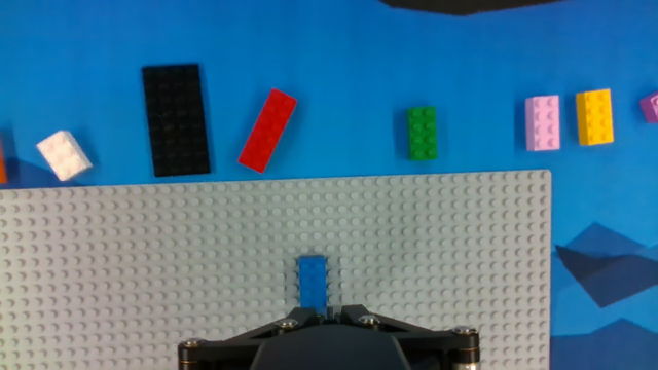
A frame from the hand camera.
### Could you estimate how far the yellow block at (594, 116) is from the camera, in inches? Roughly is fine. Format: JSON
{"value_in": 11}

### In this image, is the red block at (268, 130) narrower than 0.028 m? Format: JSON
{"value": true}

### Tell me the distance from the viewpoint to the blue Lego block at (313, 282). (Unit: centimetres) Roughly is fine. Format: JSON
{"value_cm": 28}

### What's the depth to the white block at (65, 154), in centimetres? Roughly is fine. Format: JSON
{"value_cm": 26}

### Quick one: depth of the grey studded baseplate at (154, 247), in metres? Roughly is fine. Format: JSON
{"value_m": 0.28}

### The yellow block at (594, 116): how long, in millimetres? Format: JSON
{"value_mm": 32}

